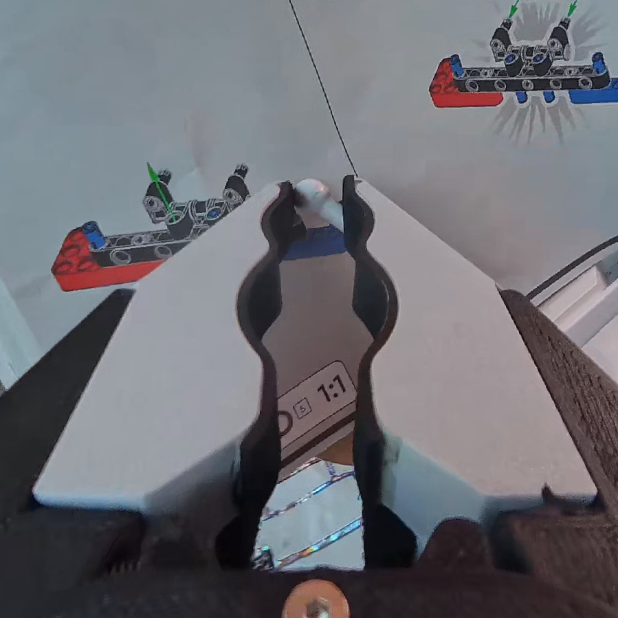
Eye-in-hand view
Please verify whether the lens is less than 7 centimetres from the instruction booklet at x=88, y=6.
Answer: Nope.
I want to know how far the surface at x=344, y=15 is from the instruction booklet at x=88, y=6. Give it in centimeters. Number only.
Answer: 6.7
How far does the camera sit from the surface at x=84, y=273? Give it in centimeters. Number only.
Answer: 13.2
